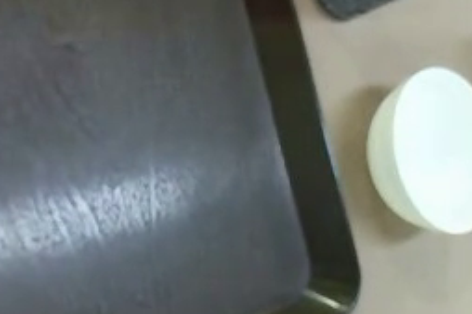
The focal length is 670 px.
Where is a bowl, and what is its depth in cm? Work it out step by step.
Pixel: (432, 138)
Opposite edges: (434, 67), (434, 231)
Size in pixels = 231 − 67 = 164 px
Physical size ≈ 11.3 cm
Distance from the camera = focal length × physical size / size in pixels = 670 × 11.3 / 164 = 46.2 cm
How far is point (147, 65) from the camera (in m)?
0.375
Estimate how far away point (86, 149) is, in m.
0.349
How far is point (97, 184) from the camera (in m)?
0.351
